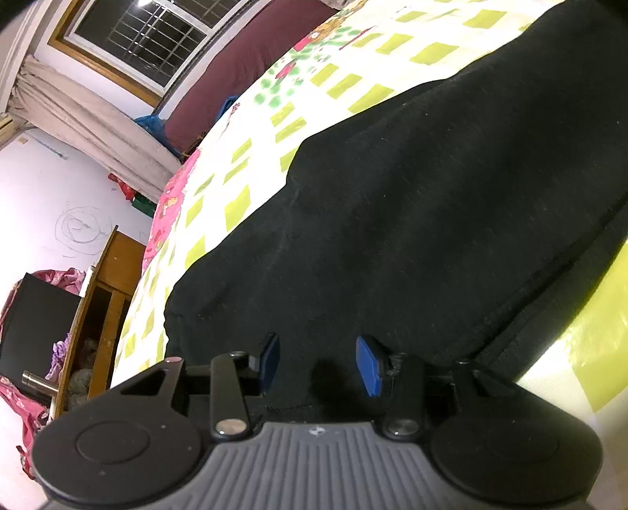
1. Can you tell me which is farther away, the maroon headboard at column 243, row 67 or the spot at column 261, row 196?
The maroon headboard at column 243, row 67.
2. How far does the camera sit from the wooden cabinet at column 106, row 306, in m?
About 1.069 meters.
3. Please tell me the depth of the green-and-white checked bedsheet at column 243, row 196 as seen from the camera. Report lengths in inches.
About 15.0 inches.
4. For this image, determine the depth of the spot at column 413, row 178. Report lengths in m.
About 0.158 meters.
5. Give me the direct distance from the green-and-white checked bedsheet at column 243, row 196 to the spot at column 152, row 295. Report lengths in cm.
About 34.7 centimeters.
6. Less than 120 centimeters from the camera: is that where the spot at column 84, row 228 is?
No.
